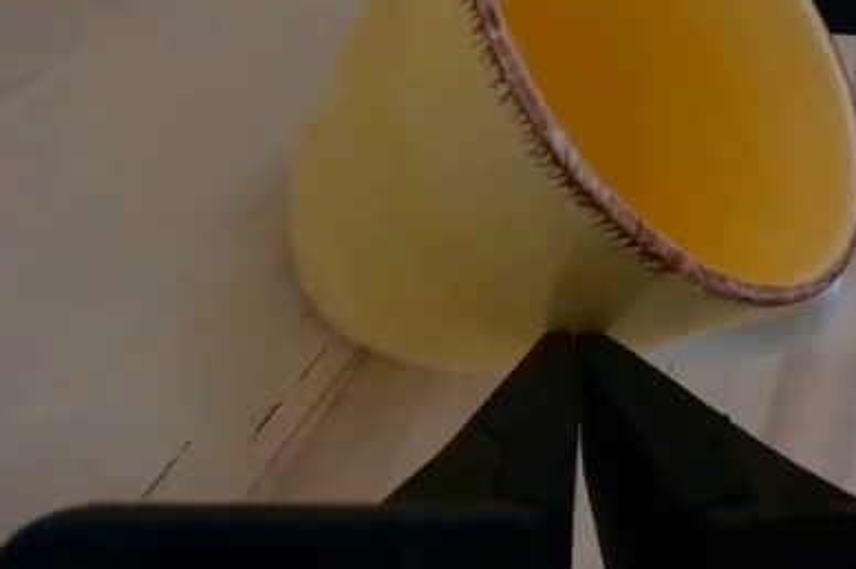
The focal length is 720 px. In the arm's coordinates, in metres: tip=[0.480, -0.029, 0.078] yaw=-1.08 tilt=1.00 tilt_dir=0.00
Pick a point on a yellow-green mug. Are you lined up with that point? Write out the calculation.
Yellow-green mug: at (579, 168)
Spot straight below the gripper: (582, 369)
Offset right in the image ~ -0.026 m
Offset up in the image ~ 0.011 m
Image right, in the arm's axes = (cos(yaw), sin(yaw)) = (cos(-1.08), sin(-1.08)) = (0.471, -0.882)
Image up, in the arm's axes = (-sin(yaw), cos(yaw)) = (0.882, 0.471)
Move = offset right * image right + offset up * image up = -0.026 * (0.471, -0.882) + 0.011 * (0.882, 0.471) = (-0.003, 0.028) m
Goal = tip + move = (0.480, -0.029) + (-0.003, 0.028) = (0.477, -0.001) m
Length of the move = sqrt((-0.003)**2 + 0.028**2) = 0.028 m
Lined up (within 0.02 m)? 0.028 >= 0.02, so no
